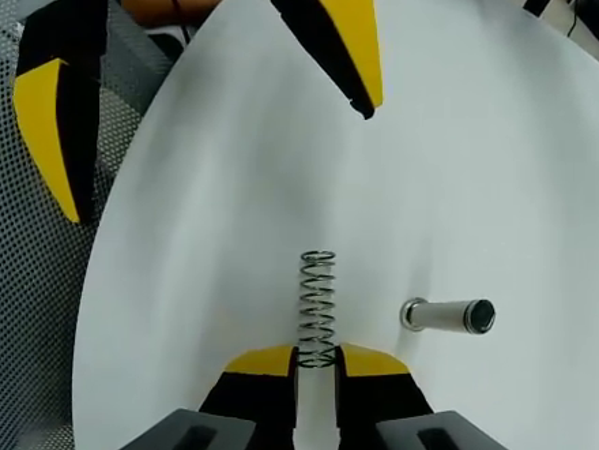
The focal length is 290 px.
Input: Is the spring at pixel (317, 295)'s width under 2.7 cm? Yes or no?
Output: Yes
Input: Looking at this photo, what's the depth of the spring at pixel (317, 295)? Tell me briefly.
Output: 13.1 cm.
